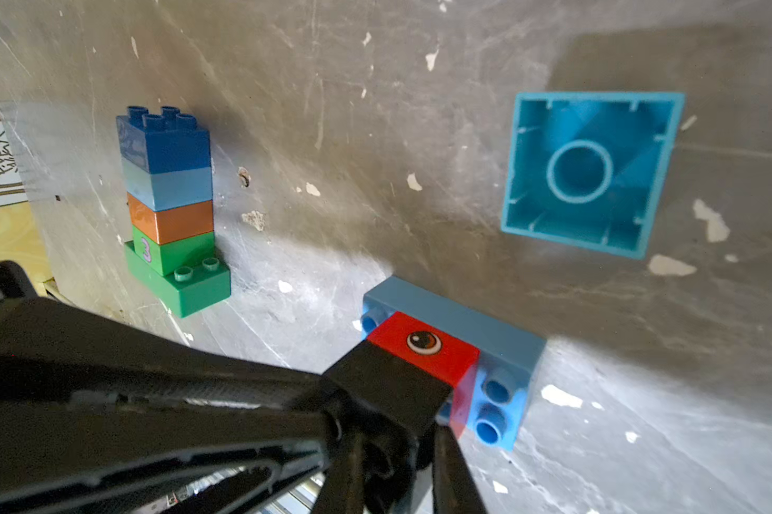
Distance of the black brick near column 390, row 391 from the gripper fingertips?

0.017 metres

